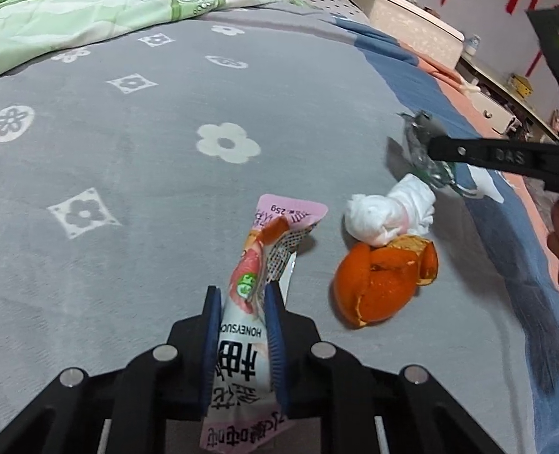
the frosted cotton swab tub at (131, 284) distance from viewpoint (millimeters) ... not in view
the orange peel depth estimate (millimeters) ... 148
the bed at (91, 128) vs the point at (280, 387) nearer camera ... point at (280, 387)
